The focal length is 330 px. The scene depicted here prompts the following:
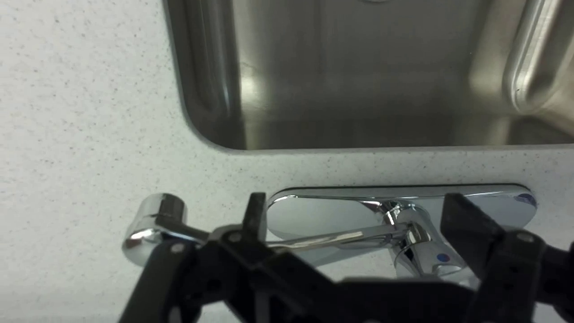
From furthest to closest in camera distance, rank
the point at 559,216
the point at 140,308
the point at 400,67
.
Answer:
the point at 400,67 > the point at 559,216 > the point at 140,308

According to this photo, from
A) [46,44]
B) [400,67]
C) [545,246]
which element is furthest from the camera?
[400,67]

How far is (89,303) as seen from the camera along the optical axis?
0.374 meters

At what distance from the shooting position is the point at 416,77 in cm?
41.2

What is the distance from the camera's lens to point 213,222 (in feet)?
1.050

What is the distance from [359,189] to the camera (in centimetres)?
30.1

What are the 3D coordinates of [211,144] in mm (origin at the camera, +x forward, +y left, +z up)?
(281, 65, 15)

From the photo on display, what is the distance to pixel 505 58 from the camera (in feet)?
1.304

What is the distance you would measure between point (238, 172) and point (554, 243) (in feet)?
1.124

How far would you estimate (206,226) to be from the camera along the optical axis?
1.058 ft

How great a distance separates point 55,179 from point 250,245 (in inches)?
10.33

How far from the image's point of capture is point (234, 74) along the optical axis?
39.2cm

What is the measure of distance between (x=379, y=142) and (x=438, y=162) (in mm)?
77

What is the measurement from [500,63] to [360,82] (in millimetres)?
169

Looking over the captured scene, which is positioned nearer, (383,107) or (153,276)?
(153,276)

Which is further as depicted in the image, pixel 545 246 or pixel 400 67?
pixel 400 67

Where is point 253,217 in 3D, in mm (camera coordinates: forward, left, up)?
(132, 14, -22)

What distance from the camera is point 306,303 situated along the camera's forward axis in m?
0.079

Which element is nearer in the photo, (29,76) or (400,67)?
(29,76)

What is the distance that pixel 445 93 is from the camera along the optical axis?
1.366 ft

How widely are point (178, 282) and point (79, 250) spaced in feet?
0.997

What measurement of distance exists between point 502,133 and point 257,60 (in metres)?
0.303

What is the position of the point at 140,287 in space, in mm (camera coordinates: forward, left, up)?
(91, 41, -35)
